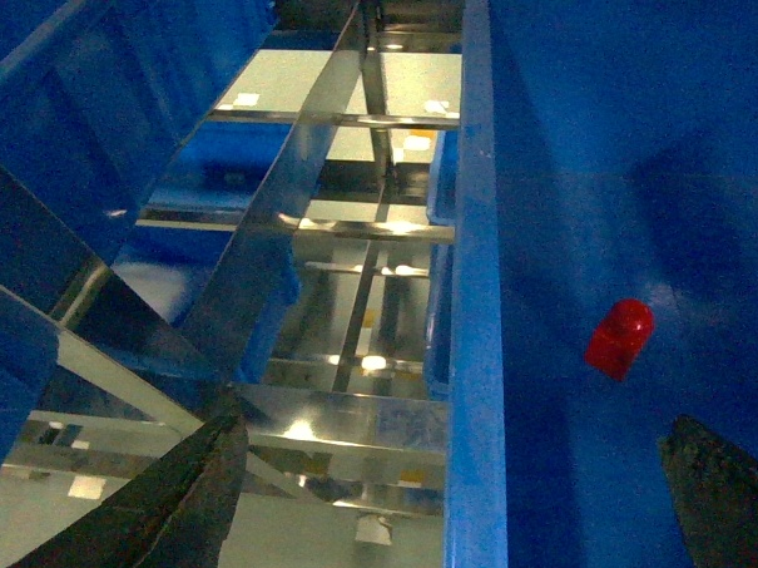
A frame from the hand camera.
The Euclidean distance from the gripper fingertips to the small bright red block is 10.3 in.
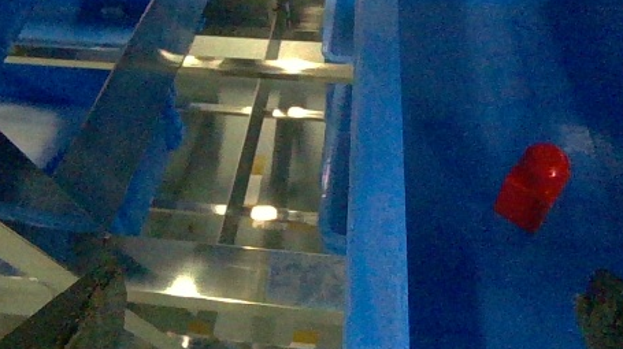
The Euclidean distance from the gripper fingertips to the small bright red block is 10.4 in.
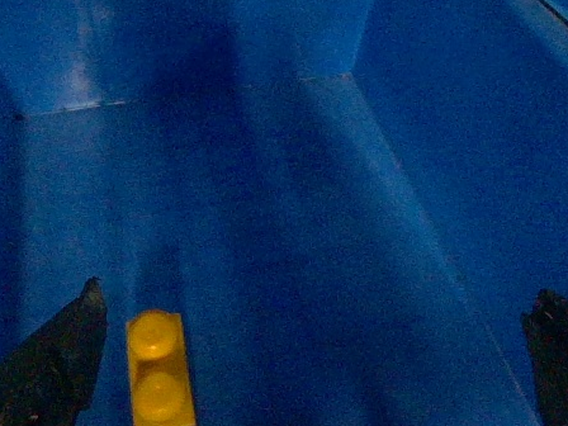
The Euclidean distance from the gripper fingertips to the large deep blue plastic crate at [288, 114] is 14.6 in.
